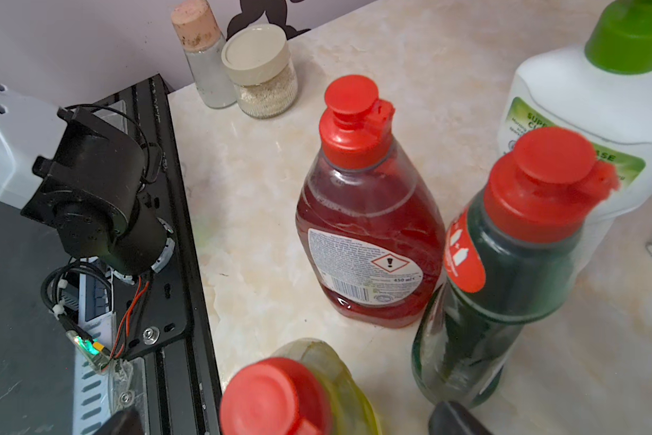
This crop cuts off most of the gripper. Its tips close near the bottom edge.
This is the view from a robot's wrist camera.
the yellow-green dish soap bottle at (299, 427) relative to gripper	Right by 0.2 centimetres, up by 0.7 centimetres and back by 0.5 centimetres
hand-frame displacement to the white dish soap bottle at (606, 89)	Right by 15.1 centimetres, up by 6.6 centimetres and forward by 11.8 centimetres
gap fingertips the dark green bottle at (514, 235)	9.2 centimetres
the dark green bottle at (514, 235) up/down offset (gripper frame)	Up by 3.2 centimetres
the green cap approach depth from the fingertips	10.9 centimetres
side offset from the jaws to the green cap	Right by 14.9 centimetres
